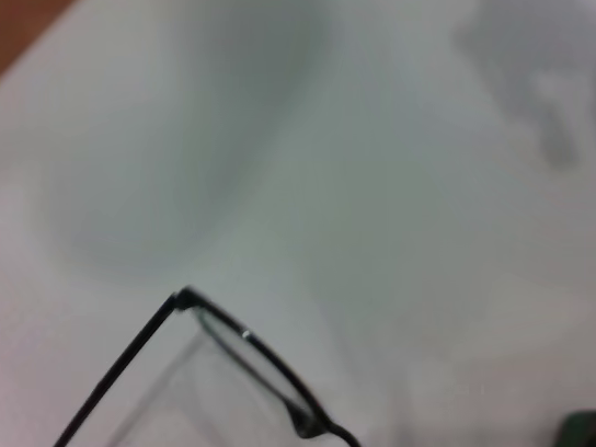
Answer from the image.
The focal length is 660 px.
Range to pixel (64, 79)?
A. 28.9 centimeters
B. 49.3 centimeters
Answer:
A
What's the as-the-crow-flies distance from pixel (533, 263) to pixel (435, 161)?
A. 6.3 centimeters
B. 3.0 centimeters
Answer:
A
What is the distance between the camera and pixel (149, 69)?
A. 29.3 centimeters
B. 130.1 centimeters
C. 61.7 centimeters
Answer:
A
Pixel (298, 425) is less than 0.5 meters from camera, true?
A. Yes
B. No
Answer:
A
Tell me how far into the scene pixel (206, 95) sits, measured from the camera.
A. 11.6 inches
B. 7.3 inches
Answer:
A
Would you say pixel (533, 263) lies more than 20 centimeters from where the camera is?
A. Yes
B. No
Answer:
A
